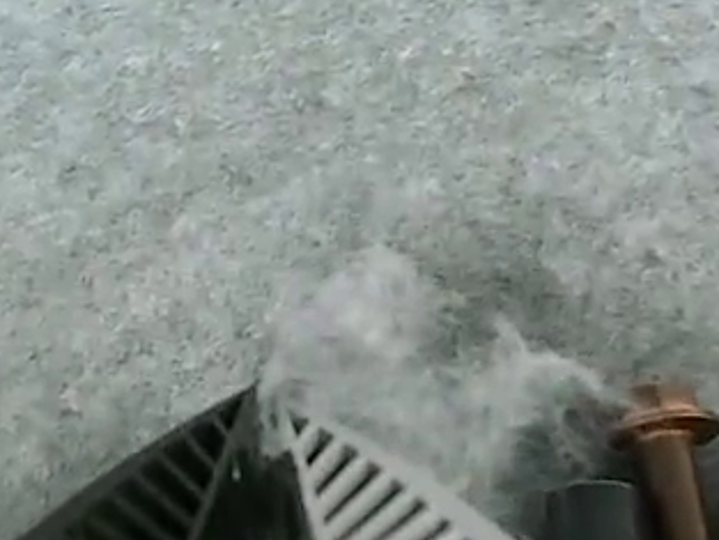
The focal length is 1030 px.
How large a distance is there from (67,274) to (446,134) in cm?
9.4

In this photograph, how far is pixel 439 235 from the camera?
0.744 feet

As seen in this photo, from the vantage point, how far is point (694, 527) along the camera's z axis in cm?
17.7

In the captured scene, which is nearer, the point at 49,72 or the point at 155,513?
the point at 155,513

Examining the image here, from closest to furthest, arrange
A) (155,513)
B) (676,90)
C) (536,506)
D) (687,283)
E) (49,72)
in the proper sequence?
(155,513)
(536,506)
(687,283)
(676,90)
(49,72)

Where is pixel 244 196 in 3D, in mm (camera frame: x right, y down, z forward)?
(-27, -17, 241)

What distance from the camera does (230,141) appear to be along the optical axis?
0.25m

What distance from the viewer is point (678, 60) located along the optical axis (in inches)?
9.61

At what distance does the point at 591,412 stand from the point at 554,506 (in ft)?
0.08

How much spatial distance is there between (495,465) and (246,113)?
11.3 cm

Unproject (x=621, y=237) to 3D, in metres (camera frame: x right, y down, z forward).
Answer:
(0.055, -0.007, 0.220)

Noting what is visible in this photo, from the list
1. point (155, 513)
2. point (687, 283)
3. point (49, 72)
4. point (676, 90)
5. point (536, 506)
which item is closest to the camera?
point (155, 513)

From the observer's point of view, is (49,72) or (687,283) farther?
(49,72)

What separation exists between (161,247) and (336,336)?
54mm

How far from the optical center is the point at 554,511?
176 millimetres

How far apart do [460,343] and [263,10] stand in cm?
11.9

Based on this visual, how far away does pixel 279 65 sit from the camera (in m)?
0.26

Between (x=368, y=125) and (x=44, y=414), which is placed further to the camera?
(x=368, y=125)

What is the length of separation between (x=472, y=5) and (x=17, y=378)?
0.471 feet

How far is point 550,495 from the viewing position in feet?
0.60

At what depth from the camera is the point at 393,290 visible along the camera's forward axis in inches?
8.54

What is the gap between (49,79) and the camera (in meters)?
0.27

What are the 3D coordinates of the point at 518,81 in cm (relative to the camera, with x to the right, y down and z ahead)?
(3.7, -4.5, 24.8)
